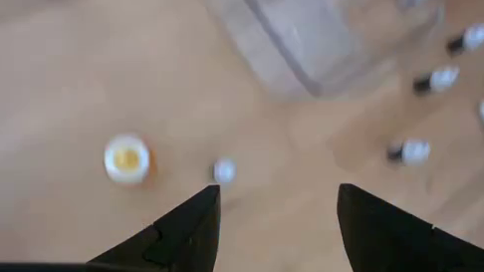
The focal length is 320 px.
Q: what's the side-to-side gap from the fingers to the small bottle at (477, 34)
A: 265 millimetres right
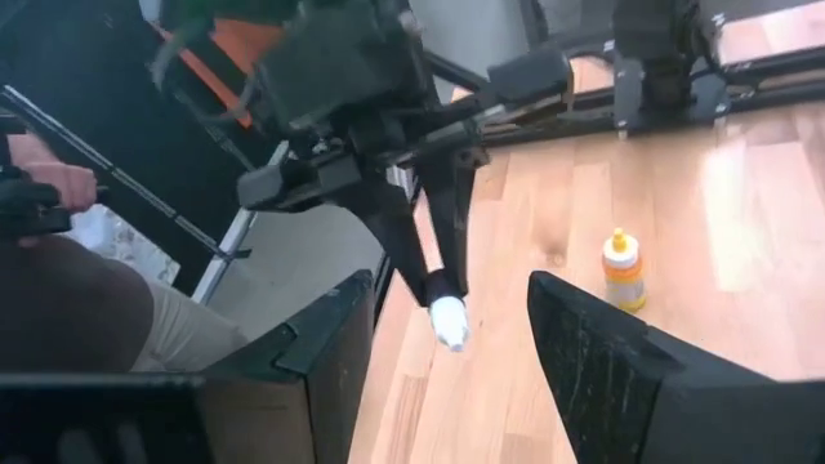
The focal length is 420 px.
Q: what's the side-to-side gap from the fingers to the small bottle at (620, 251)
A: 174 millimetres right
